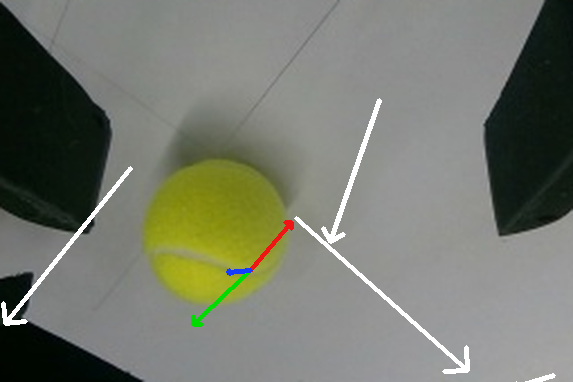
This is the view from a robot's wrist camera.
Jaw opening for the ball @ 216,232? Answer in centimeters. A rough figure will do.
About 6 centimeters
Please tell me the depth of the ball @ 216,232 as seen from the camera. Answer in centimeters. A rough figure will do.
About 20 centimeters
